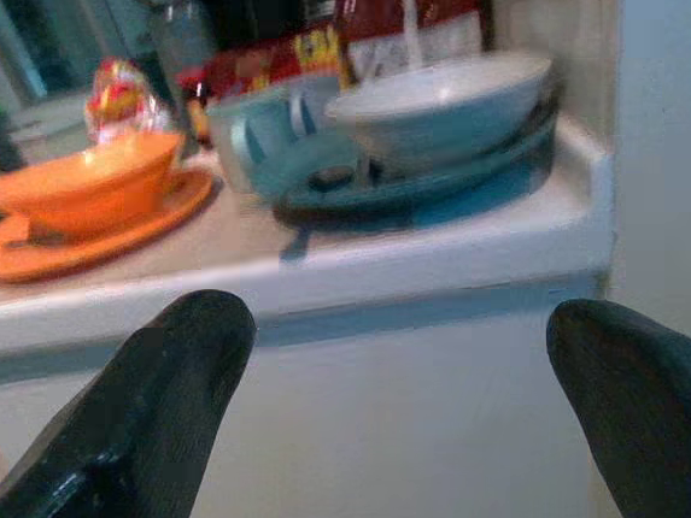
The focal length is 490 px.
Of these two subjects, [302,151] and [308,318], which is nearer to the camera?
[308,318]

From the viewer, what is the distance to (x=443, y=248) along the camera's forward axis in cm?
28.5

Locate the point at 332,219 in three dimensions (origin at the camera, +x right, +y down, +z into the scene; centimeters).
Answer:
(-0.9, -2.7, 33.8)

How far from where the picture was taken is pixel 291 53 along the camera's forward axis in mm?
563

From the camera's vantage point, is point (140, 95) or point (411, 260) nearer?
point (411, 260)

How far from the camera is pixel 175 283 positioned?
33.0 cm

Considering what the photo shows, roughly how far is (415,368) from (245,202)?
20.6 centimetres

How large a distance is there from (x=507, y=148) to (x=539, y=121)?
3.5 centimetres

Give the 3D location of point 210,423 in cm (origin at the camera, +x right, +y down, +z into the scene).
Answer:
(-2.3, 2.8, 8.3)

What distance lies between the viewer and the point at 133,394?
0.064m

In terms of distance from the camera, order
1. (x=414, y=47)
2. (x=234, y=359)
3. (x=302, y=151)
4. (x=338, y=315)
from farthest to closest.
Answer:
(x=414, y=47) → (x=302, y=151) → (x=338, y=315) → (x=234, y=359)

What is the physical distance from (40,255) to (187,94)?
327mm

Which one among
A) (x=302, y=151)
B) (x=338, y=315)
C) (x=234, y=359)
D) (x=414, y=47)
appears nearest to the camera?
(x=234, y=359)

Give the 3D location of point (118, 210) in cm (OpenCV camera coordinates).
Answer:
(-19.3, -4.2, 42.7)

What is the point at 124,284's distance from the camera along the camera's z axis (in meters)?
0.343

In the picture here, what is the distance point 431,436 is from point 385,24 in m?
0.414

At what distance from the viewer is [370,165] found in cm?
37.0

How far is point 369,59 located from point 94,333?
39.0 centimetres

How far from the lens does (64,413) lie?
0.215ft

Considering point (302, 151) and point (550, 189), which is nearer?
point (550, 189)

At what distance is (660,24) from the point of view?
220mm

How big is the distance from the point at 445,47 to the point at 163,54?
418 mm

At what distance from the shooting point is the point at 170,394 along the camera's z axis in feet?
0.223
